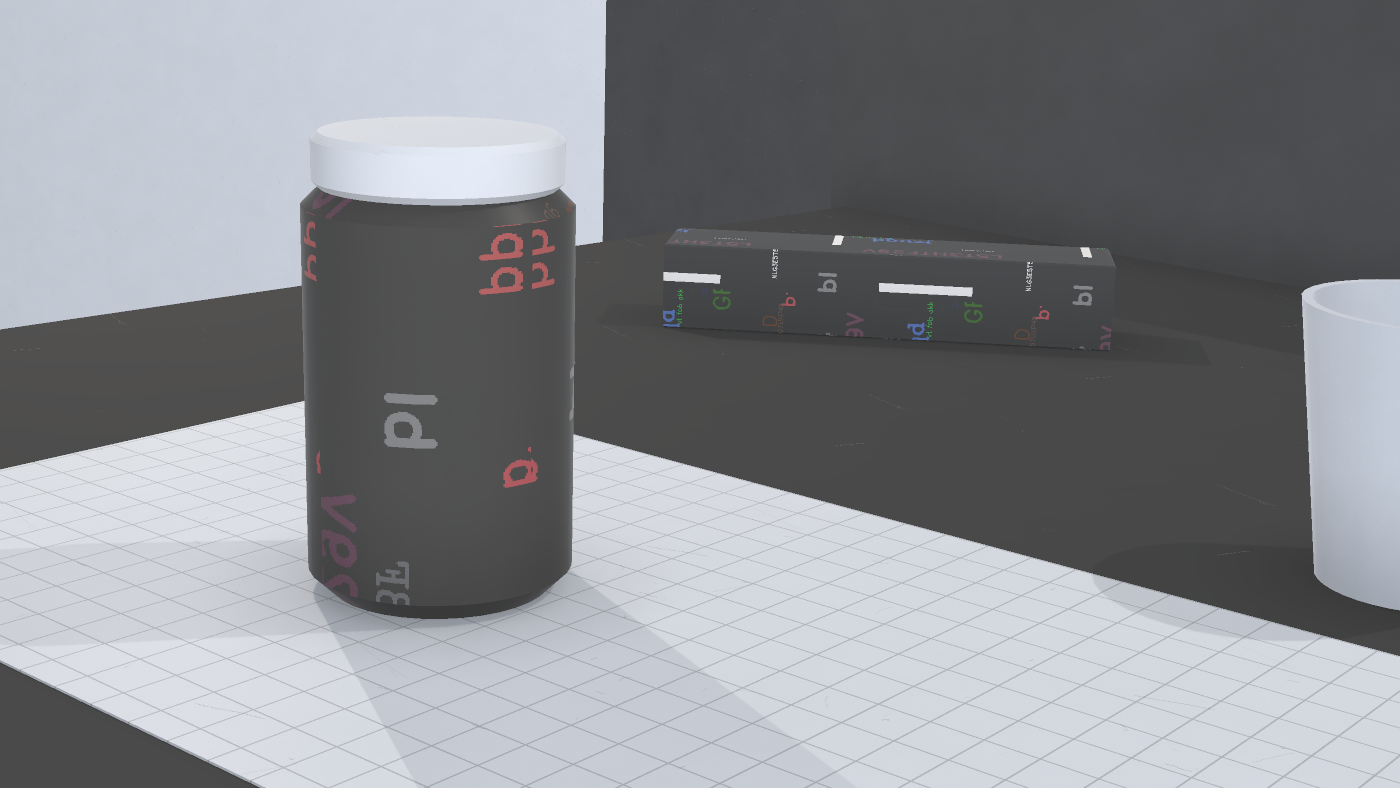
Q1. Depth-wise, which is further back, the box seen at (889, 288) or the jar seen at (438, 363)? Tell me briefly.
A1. It's the box.

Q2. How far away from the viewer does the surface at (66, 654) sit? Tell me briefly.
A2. I'd say 519 millimeters.

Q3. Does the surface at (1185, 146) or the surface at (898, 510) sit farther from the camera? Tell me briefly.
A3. I think the surface at (1185, 146).

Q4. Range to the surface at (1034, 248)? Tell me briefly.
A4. Roughly 913 millimeters from the viewpoint.

